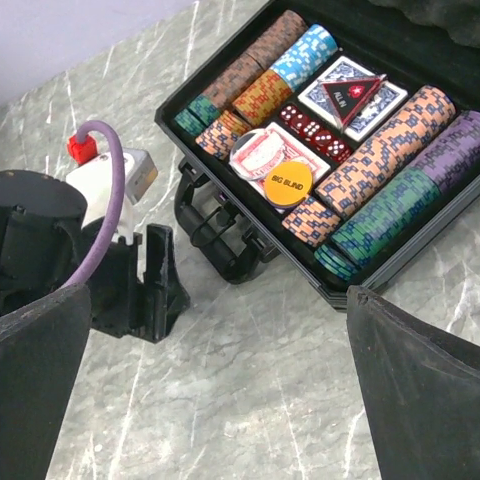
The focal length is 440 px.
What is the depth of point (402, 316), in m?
0.109
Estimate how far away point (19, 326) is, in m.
0.101
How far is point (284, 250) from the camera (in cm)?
37.6
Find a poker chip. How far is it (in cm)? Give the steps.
Position in the image: (267, 92)
Edges: (243, 117), (281, 79)
Apparent size = sqrt((281 - 243)^2 + (117 - 79)^2) = 54 px
Real size: about 5.8 cm
Depth = focal length * real size / apparent size = 440 * 5.8 / 54 = 47.3 cm
